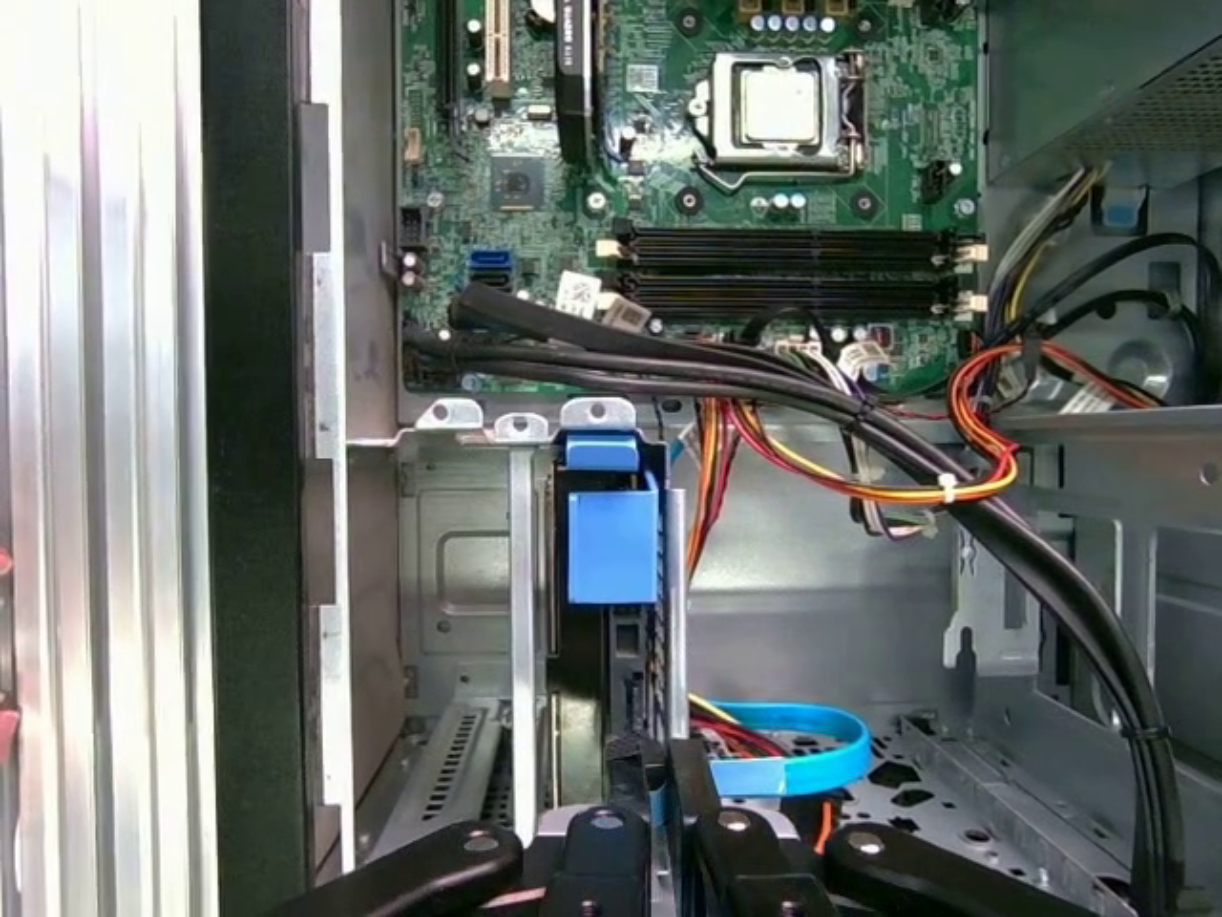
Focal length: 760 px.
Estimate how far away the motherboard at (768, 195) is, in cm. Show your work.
Real span ~ 24.2 cm
Edges: (400, 195), (976, 195)
Apparent span = 976 - 400 = 576 px
Distance = focal length * real span / apparent span = 760 * 24.2 / 576 = 31.9 cm
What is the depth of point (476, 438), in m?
0.181
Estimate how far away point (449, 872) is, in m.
0.101
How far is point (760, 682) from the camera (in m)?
0.335
